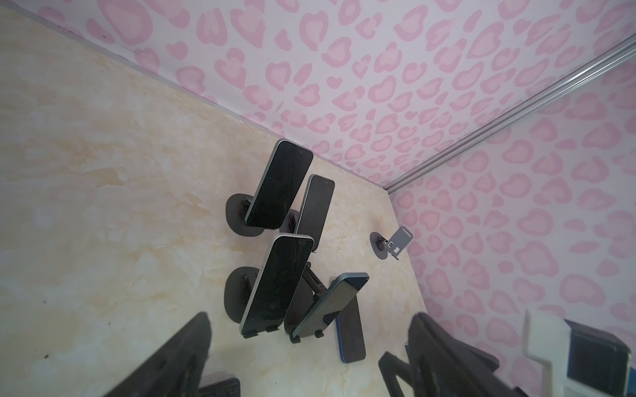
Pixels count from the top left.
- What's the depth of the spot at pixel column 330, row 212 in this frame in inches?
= 24.0
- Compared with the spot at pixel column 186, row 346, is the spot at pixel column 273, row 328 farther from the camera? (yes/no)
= yes
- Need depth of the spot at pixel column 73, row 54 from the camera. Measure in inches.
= 13.7
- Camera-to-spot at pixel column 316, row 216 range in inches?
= 17.8
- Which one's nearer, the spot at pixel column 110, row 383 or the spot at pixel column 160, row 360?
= spot at pixel column 160, row 360
